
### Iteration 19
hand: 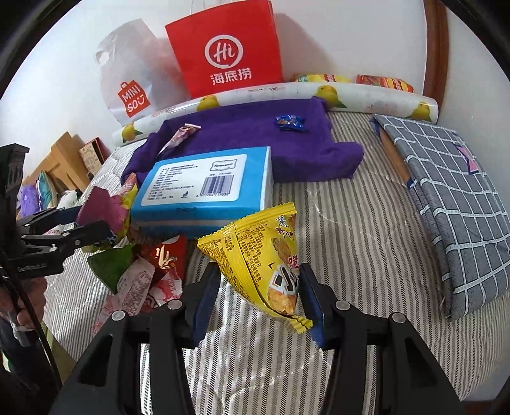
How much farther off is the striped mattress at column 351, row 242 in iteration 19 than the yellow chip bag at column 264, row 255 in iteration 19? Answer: around 8.9 cm

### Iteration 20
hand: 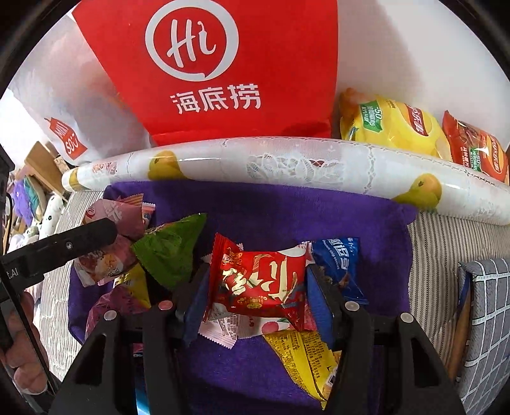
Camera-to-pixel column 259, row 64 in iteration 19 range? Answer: around 32.6 cm
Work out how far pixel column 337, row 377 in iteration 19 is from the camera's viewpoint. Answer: around 3.9 cm
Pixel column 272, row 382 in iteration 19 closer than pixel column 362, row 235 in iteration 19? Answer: yes
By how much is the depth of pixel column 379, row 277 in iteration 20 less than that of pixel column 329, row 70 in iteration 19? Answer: 26.8 cm
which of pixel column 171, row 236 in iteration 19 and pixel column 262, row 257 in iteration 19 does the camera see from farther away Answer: pixel column 171, row 236 in iteration 19
